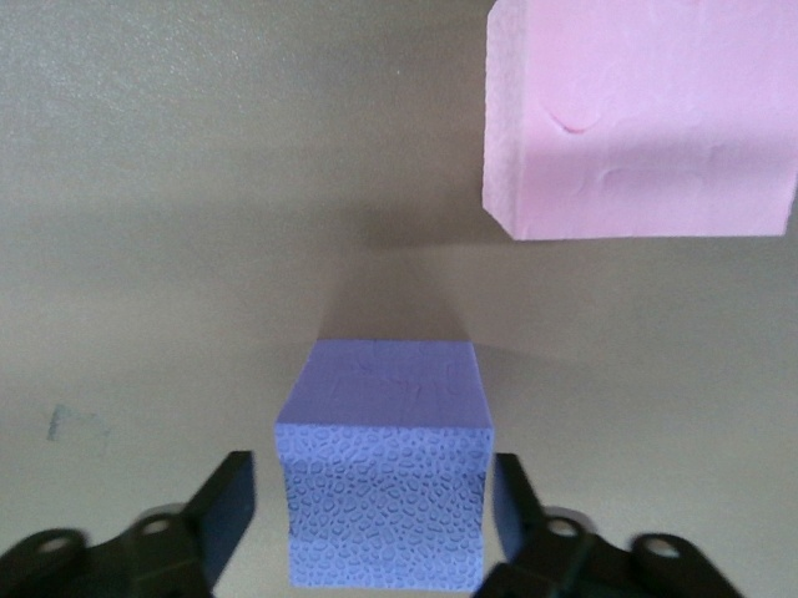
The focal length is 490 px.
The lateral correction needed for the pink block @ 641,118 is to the right.
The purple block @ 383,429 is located 0.044 m from the end effector's fingertips.
